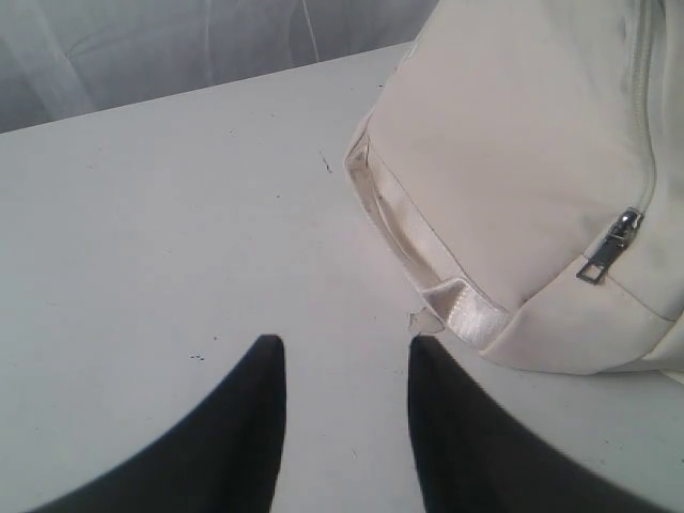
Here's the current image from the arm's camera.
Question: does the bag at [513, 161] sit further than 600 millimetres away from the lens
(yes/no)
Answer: No.

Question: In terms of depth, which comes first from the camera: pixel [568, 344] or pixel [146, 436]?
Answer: Pixel [146, 436].

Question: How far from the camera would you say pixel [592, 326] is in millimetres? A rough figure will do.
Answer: 244 millimetres.

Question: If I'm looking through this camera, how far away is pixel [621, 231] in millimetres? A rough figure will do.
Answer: 246 millimetres.

